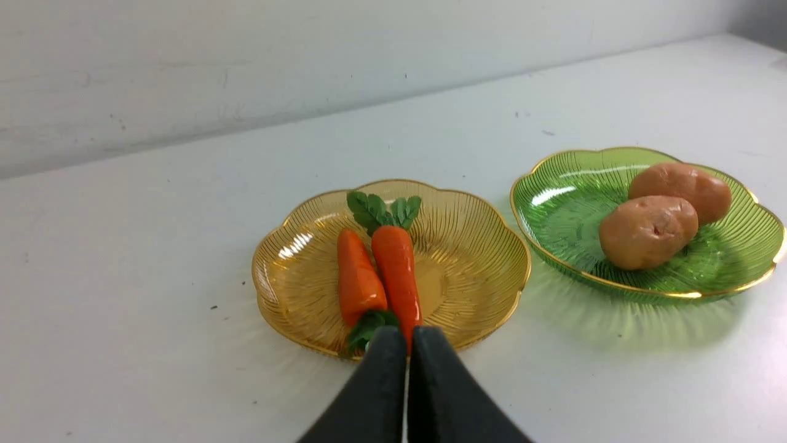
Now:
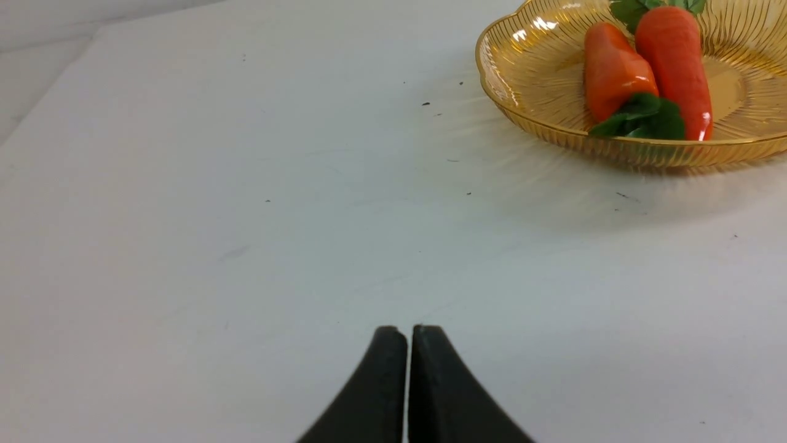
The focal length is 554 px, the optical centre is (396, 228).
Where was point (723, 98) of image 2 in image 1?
[431, 294]
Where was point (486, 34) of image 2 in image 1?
[261, 247]
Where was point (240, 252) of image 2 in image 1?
out of view
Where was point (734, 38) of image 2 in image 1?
[439, 237]
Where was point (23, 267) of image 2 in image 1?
out of view
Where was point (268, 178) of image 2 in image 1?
[67, 406]
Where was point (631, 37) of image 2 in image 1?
[369, 241]
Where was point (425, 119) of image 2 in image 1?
[213, 323]
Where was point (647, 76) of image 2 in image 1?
[377, 292]
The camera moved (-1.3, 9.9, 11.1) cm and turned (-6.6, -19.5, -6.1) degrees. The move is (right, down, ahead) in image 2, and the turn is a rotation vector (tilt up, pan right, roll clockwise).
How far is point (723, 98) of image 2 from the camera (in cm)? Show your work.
Match in image 1: (431, 294)
Lens distortion: small
Without the rotation = (431, 294) rotated by (6.6, 19.5, 6.1) degrees = (627, 246)
Disparity in y = 246 − 98 = 148 px
Pixels from centre = 246 − 228 = 18 px
Depth = (focal length × move down − pixels from centre × move ahead) ÷ disparity = (554 × 9.9 − 18 × 11.1) ÷ 148 = (5484.6 − 199.8) ÷ 148 = 5284.8 ÷ 148 = 35.7 cm
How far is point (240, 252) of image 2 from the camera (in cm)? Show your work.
Match in image 1: out of view, so can't triangulate
Estimated depth ≈ 33.8 cm
